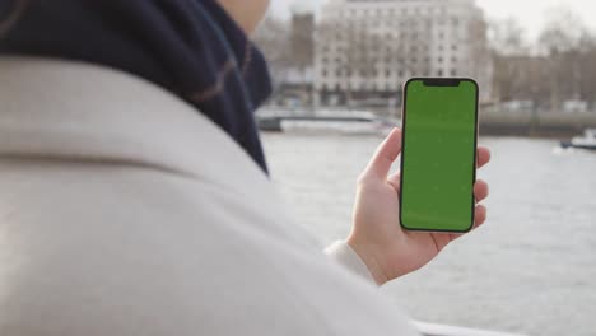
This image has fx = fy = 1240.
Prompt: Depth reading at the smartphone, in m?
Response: 1.170

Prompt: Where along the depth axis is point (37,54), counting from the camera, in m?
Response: 0.694

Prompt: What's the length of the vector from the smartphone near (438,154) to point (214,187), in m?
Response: 0.500

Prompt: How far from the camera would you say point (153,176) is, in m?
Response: 0.693

